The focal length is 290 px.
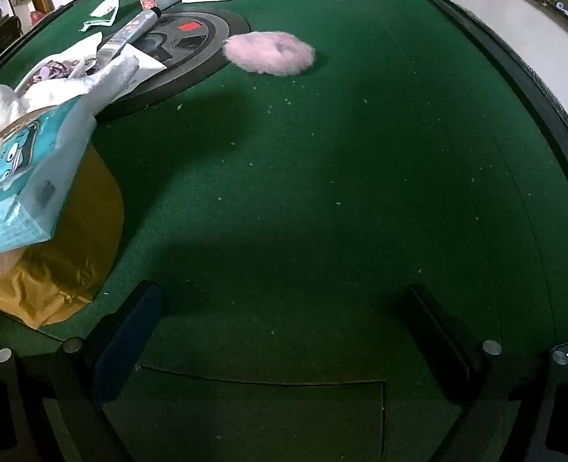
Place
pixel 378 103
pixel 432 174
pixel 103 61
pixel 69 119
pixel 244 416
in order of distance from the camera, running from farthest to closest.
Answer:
pixel 103 61 > pixel 378 103 > pixel 432 174 > pixel 244 416 > pixel 69 119

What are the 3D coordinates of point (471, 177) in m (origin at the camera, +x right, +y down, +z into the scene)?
(0.120, -0.032, 0.153)

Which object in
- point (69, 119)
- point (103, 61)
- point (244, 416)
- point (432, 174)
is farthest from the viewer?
point (103, 61)

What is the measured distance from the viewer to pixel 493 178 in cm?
15.4

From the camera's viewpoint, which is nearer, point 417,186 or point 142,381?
point 142,381

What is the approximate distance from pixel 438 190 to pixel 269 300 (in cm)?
11.2

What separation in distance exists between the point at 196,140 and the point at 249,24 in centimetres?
18.0

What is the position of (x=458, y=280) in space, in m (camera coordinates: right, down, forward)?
(0.087, 0.026, 0.123)

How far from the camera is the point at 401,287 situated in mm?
122

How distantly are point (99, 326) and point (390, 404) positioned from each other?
0.372 feet

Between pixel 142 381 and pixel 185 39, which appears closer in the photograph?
pixel 142 381

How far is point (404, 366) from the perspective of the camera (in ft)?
0.347

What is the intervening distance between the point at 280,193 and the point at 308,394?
96 millimetres

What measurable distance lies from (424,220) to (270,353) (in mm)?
101

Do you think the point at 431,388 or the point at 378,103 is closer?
the point at 431,388

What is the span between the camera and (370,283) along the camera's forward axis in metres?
0.123

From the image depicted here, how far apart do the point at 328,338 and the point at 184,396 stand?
0.212 ft

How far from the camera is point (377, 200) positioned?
143mm

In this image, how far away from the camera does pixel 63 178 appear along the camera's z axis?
6.8 centimetres

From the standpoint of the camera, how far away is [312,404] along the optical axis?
99 millimetres

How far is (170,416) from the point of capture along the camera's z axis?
0.094 m

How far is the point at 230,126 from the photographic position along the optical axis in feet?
0.543

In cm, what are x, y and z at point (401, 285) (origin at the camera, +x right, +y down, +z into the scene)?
(5.4, 2.6, 12.3)
